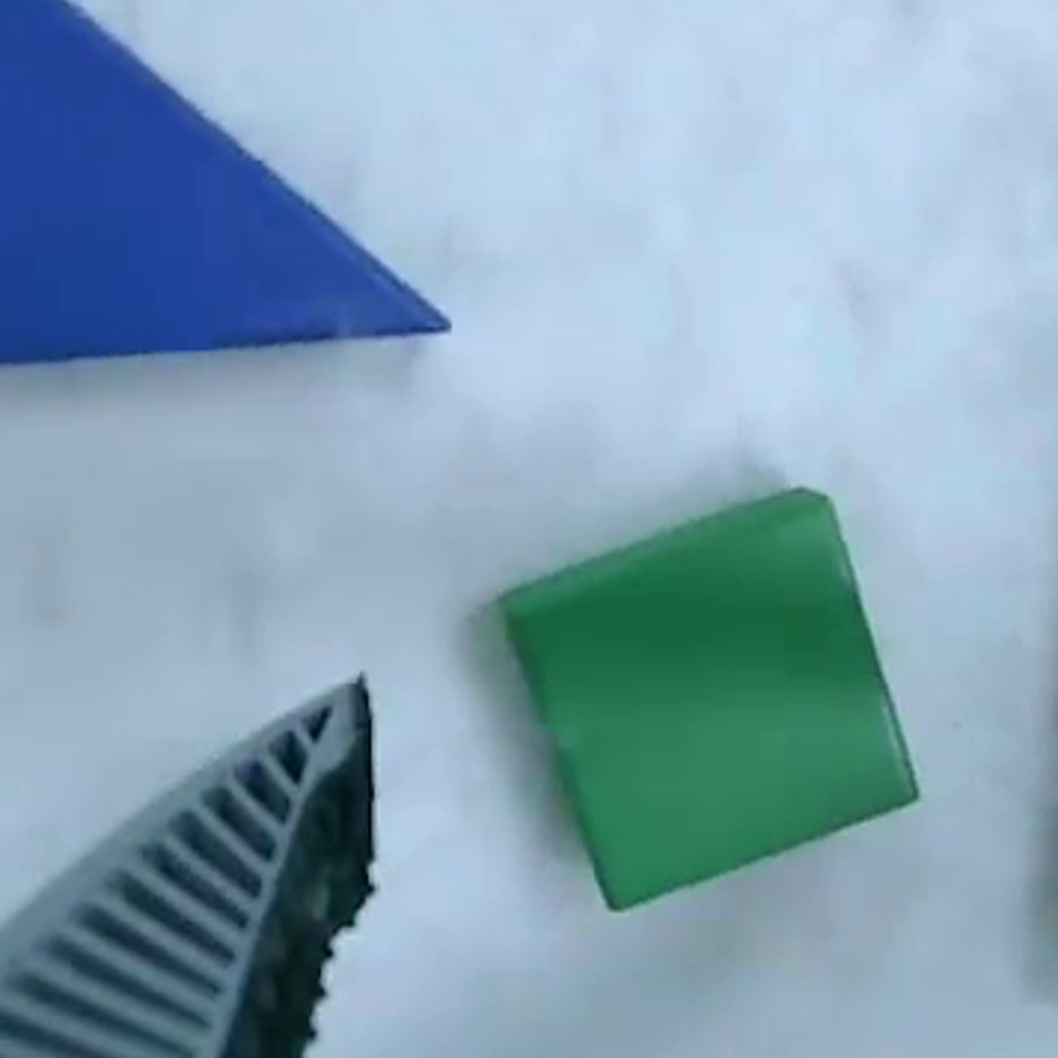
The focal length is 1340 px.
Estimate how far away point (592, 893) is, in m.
0.151
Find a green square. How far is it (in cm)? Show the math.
Pixel: (705, 699)
Opposite edges: (554, 753), (872, 635)
Apparent size = √((872 - 554)² + (753 - 635)²) = 339 px
Actual size ≈ 3.6 cm
Distance = focal length · actual size / apparent size = 1340 · 3.6 / 339 = 14.2 cm
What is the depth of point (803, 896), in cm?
15.3
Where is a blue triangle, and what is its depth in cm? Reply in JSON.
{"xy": [81, 182], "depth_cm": 12.6}
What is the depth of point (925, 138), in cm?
14.1
